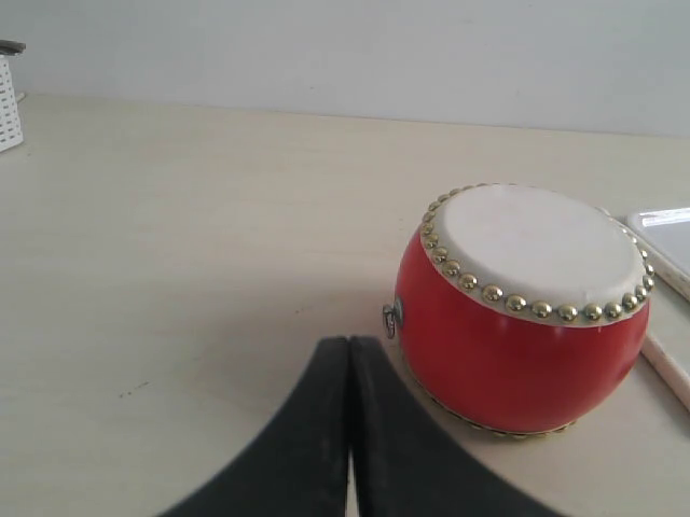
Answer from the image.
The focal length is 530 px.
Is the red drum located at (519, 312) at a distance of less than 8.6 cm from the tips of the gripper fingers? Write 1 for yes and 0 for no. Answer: 0
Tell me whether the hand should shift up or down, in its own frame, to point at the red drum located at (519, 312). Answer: down
